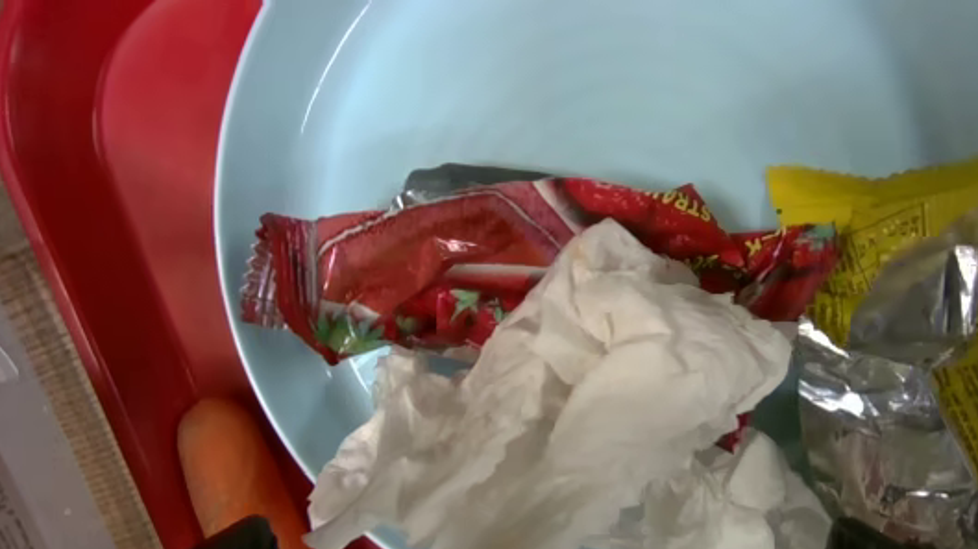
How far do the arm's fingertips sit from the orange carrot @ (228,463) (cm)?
9.3 cm.

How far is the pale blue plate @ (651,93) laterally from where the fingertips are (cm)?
Right by 2.4 cm.

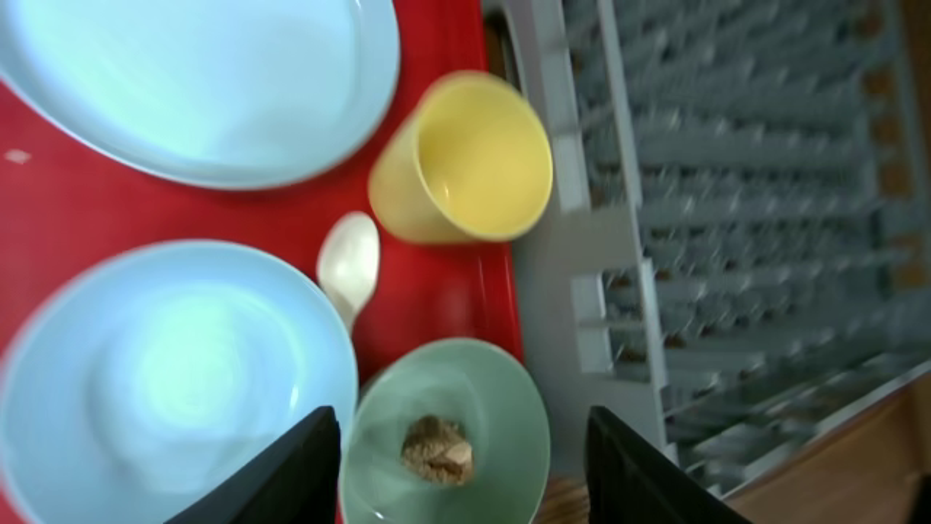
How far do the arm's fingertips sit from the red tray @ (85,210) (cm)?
20.5 cm.

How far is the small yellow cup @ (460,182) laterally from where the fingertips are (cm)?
Left by 0.3 cm.

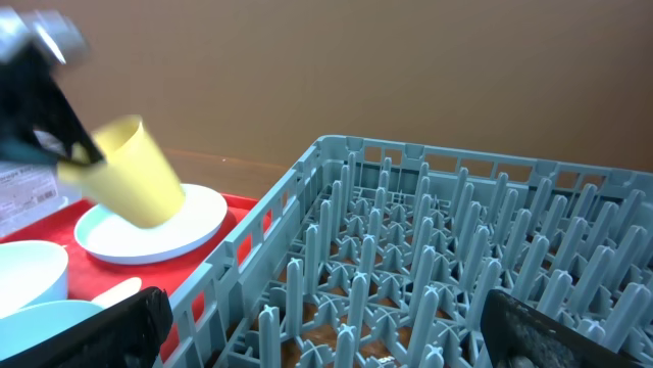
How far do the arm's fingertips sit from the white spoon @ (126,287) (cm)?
31.3 cm.

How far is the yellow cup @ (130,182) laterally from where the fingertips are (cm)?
Left by 16.1 cm.

